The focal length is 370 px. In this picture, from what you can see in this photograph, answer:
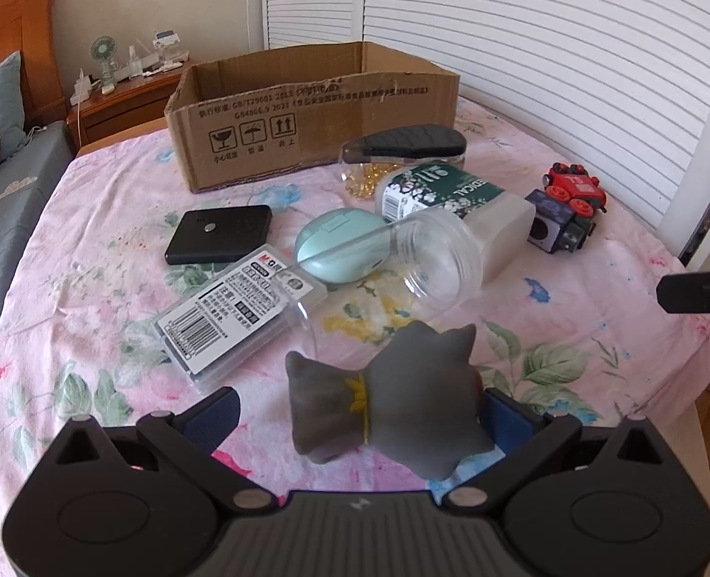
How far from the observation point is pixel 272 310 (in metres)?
0.182

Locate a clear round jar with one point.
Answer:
(433,254)

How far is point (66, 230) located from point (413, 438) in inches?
13.12

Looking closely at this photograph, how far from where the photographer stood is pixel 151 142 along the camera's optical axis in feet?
1.201

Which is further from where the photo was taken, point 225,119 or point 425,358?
point 225,119

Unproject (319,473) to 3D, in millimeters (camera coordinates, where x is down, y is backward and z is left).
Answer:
(75, -136, 15)

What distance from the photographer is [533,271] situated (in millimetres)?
219

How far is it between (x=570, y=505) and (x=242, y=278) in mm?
185

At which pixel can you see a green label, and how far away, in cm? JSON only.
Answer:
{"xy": [458, 205], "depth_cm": 19.2}

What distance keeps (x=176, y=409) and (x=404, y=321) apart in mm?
124

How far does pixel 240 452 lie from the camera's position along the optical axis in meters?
0.140

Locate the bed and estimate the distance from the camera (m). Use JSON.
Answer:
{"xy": [610, 308], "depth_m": 0.195}

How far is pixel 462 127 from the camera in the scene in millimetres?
377

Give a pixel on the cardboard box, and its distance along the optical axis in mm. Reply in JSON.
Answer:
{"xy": [315, 122], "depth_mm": 273}

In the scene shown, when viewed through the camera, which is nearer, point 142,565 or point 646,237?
point 142,565

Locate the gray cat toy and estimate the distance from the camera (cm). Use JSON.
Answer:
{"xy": [389, 397], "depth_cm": 11.8}

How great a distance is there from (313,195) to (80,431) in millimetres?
228

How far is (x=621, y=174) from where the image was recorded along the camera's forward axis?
0.396m

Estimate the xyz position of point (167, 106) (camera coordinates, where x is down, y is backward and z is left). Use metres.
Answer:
(-0.142, -0.232, 0.145)

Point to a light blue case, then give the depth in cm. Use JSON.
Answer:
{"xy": [335, 249], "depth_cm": 20.0}

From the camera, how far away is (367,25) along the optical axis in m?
0.698

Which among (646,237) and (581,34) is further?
(581,34)

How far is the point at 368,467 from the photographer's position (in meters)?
0.138
